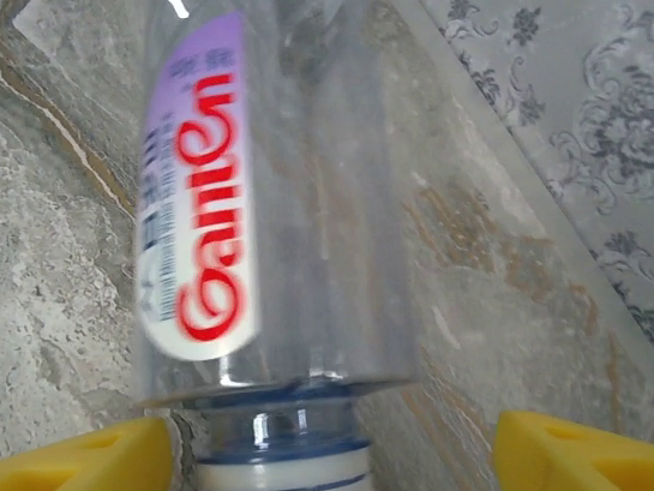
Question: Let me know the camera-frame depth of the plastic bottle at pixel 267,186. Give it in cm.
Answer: 8.0 centimetres or so.

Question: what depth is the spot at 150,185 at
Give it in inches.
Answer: It's about 3.1 inches away.

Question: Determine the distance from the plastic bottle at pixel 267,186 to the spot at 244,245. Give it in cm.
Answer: roughly 1.2 centimetres

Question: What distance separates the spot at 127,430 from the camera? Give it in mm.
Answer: Looks like 82 millimetres.

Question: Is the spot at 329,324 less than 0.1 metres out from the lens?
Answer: Yep

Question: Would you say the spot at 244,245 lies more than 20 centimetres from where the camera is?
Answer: Nope

